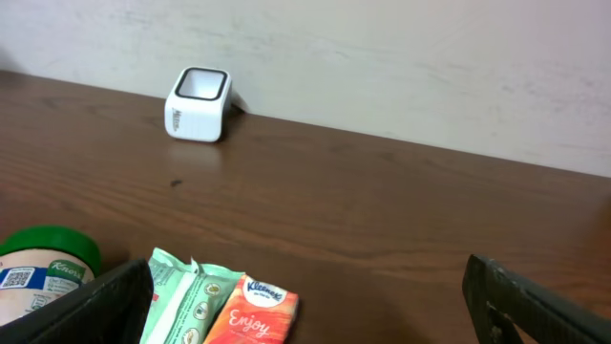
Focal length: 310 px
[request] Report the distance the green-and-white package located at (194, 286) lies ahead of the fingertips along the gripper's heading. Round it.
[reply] 10 cm or so.
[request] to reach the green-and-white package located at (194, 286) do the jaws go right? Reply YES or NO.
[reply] NO
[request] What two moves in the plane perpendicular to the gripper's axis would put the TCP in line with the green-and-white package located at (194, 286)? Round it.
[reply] It's 8 cm to the left and 11 cm down.
